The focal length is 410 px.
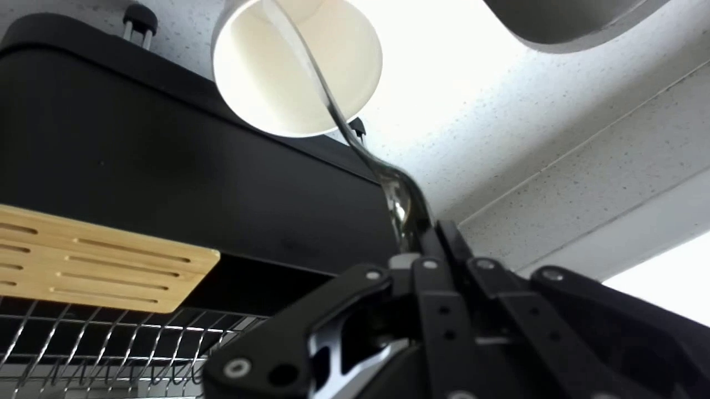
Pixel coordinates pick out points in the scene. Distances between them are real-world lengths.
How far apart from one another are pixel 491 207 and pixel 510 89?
206mm

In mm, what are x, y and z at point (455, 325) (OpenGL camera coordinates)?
(22, -28, -91)

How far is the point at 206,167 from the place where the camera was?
0.22 meters

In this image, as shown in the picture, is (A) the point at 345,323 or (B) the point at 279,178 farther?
(B) the point at 279,178

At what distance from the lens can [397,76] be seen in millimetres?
368

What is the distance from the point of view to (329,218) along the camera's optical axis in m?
0.27

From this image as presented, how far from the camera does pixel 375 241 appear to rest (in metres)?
0.29

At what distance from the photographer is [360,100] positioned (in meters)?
0.23

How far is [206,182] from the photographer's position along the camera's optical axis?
0.21m

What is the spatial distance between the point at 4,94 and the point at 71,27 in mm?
61

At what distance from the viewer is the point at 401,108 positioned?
401 mm

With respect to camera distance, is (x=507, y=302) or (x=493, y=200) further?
(x=493, y=200)

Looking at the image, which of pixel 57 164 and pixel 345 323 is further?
pixel 57 164

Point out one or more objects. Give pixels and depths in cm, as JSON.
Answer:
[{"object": "spoon", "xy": [407, 205], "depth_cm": 16.6}, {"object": "cup", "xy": [266, 100], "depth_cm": 23.2}]

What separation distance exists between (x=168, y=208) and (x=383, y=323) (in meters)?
0.12

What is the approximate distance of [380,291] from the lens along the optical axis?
11.5 centimetres

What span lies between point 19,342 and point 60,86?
0.36 m

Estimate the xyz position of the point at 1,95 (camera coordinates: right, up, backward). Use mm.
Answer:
(-154, 46, -176)
